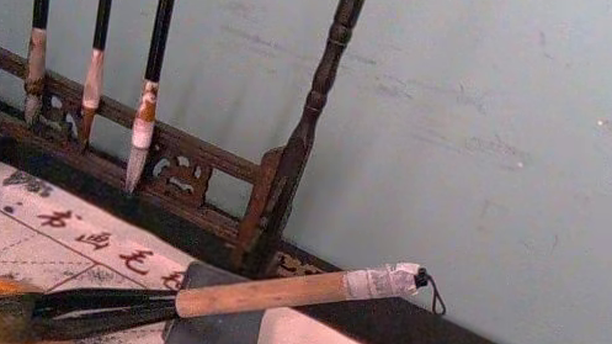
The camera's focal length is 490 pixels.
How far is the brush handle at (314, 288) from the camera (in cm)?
22.9
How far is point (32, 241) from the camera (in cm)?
33.9
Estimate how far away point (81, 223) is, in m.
0.373
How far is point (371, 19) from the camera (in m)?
0.377
